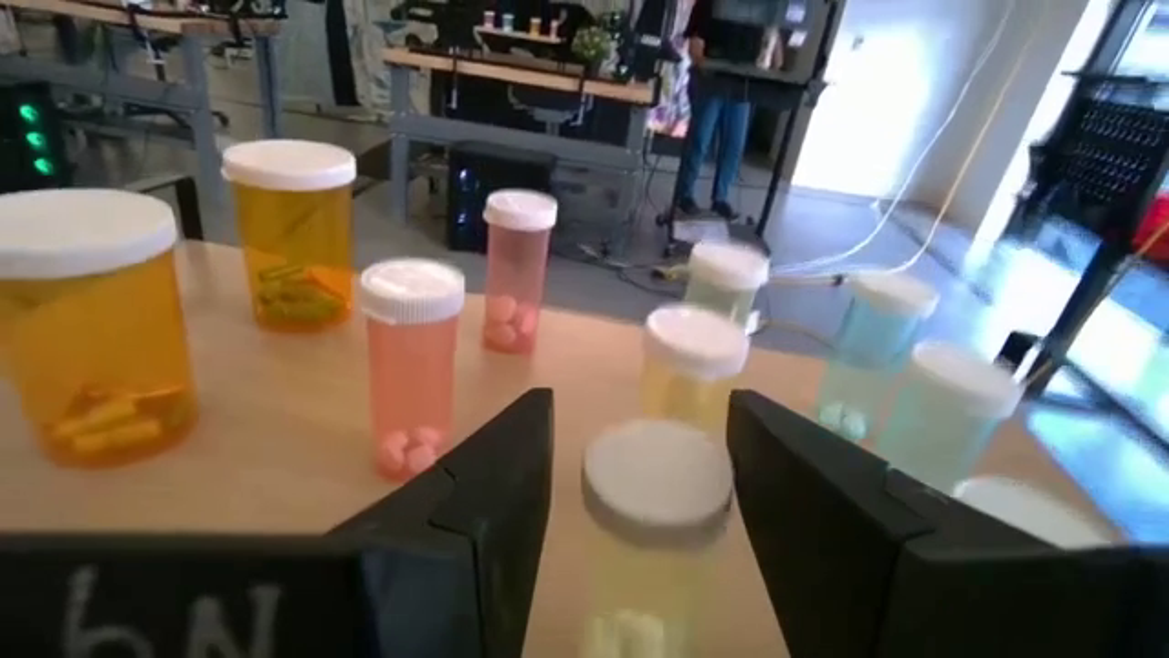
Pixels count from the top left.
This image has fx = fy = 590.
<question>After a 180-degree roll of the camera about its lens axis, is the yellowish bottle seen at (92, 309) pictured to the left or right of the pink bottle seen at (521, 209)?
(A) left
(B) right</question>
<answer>(B) right</answer>
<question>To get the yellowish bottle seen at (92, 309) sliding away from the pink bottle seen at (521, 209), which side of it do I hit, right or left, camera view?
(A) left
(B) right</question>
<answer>(B) right</answer>
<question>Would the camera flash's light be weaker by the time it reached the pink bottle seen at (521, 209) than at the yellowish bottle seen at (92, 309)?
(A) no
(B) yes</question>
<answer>(B) yes</answer>
